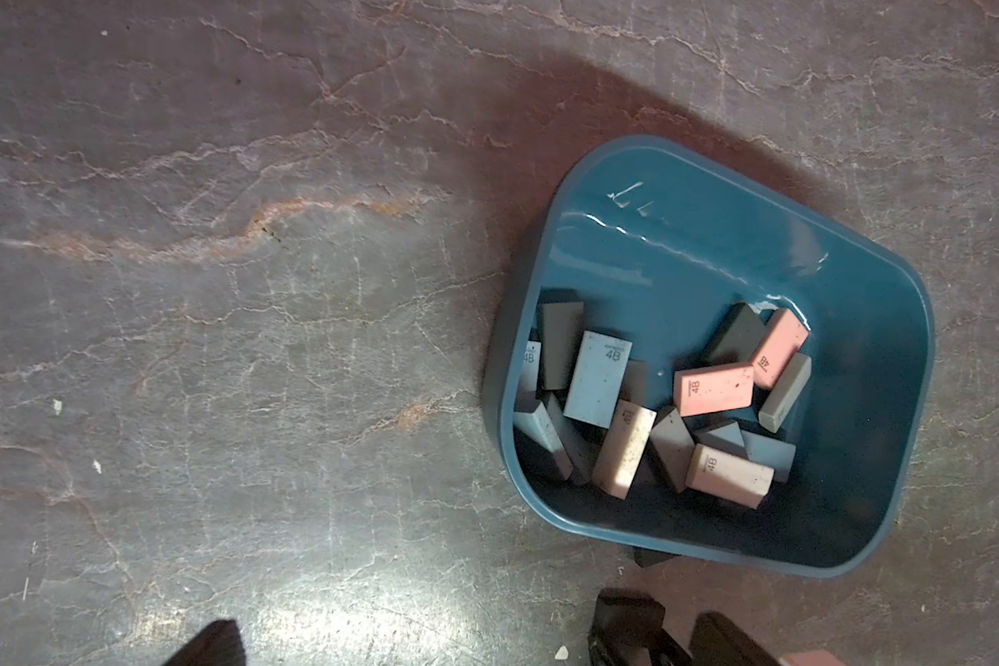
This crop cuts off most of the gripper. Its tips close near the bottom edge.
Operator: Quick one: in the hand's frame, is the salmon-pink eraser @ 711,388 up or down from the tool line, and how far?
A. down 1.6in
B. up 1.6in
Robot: A
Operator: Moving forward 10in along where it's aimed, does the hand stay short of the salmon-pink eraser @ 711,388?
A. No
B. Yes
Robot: A
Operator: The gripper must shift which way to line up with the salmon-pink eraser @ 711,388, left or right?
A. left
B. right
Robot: B
